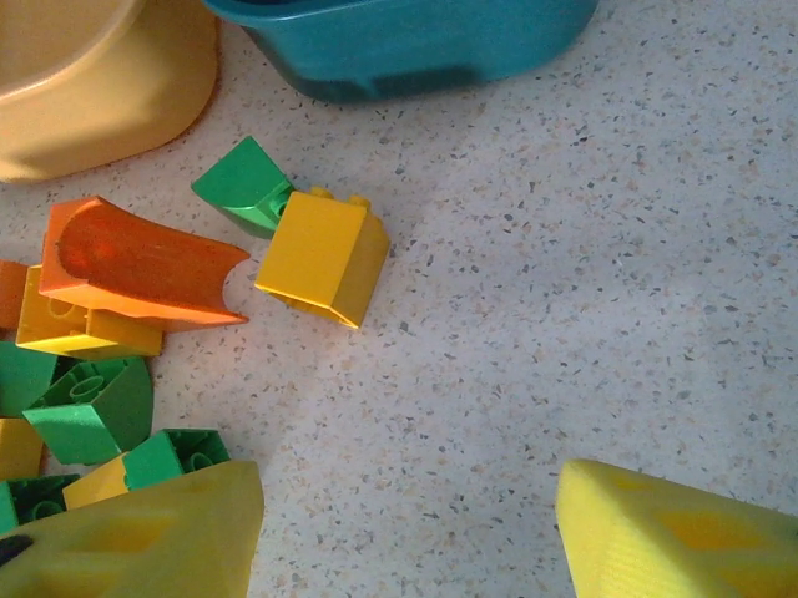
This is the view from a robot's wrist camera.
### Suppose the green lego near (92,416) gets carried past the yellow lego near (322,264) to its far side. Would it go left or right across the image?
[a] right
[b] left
[a]

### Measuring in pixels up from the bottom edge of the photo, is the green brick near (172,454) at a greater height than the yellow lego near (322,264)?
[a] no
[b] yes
[a]

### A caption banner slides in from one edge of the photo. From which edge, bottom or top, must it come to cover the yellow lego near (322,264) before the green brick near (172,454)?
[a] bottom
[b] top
[b]

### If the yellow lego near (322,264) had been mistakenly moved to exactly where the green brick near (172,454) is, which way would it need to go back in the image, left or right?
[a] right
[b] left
[a]

